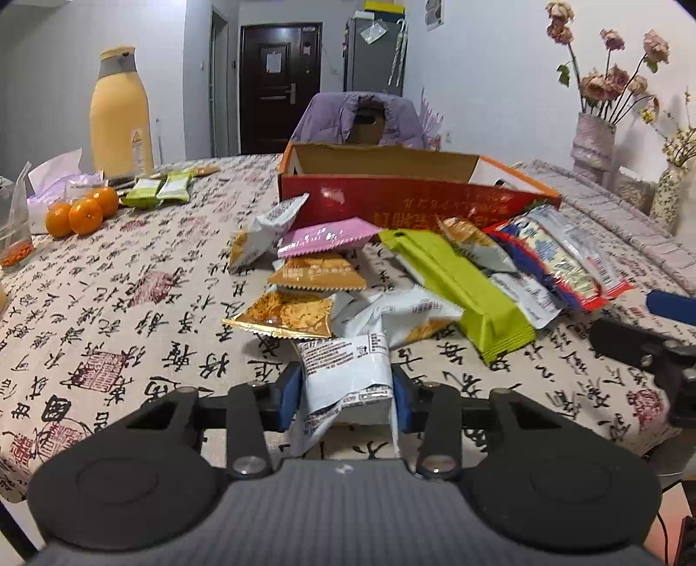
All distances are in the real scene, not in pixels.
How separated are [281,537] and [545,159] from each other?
4.578ft

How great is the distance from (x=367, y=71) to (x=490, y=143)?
1866mm

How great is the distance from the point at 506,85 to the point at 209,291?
5.268ft

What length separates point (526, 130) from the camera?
1125 millimetres

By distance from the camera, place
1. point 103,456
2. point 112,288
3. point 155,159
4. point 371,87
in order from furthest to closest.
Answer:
point 371,87, point 155,159, point 112,288, point 103,456

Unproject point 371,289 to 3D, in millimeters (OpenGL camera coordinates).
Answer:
(20, 0, -255)

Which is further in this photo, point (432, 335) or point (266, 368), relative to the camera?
point (432, 335)

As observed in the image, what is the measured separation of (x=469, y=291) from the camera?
21.1 cm

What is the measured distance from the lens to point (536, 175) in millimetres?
764

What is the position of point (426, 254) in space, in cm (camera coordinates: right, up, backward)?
(6.3, 2.8, -24.9)

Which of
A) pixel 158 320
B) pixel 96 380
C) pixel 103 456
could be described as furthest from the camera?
pixel 158 320

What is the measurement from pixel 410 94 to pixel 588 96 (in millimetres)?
2373

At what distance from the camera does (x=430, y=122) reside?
215.5cm

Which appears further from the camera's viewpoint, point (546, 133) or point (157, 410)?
point (546, 133)

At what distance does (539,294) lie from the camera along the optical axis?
23.6 cm

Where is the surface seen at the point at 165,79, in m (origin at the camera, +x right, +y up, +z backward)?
(-1.502, 1.753, -1.983)

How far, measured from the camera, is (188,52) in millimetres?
2008

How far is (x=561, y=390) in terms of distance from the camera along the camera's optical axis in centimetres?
16.7

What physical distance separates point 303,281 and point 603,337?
0.578 feet

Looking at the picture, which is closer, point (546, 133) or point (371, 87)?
point (546, 133)

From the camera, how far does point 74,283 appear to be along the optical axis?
0.783 feet

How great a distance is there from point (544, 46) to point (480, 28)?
61.3 centimetres

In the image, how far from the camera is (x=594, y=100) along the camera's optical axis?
538mm
